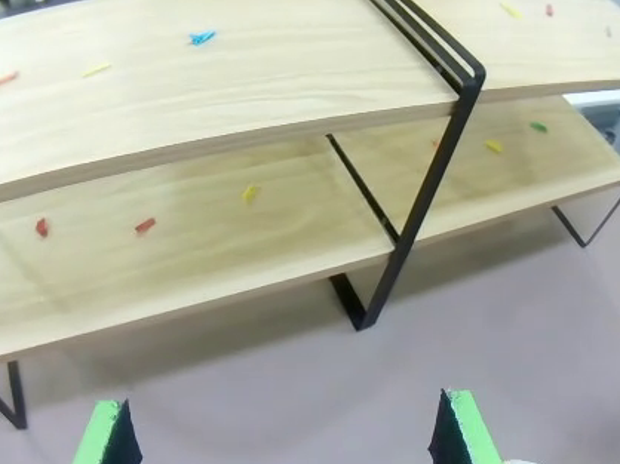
**Find any shelves. Give the pixel, then the depth in m.**
column 168, row 79, 0.342 metres

